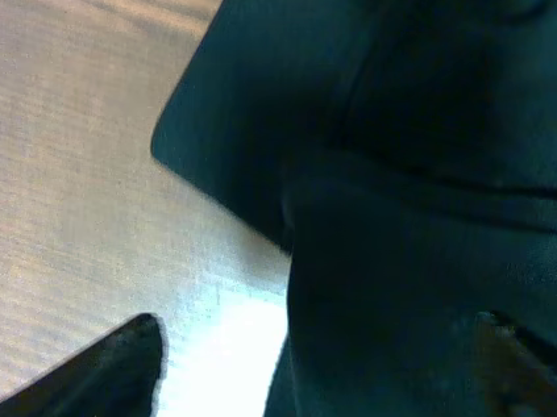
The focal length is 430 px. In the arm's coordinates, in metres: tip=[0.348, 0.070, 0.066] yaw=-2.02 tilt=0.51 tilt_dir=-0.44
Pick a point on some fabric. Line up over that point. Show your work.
Fabric: pixel (514, 74)
Where the gripper would land: (317, 281)
Offset right in the picture ≈ 0.079 m
Offset up in the picture ≈ 0.083 m
Picture right, in the arm's axes = (cos(yaw), sin(yaw)) = (cos(-2.02), sin(-2.02)) = (-0.434, -0.901)
Picture up, in the arm's axes = (-sin(yaw), cos(yaw)) = (0.901, -0.434)
Move = offset right × picture right + offset up × picture up = 0.079 × (-0.434, -0.901) + 0.083 × (0.901, -0.434) = (0.040, -0.107) m
Goal = tip + move = (0.348, 0.070) + (0.040, -0.107) = (0.388, -0.037) m
Distance to move = √(0.040² + (-0.107)²) = 0.114 m
Already lined up (within 0.02 m)? 0.114 ≥ 0.02, so no
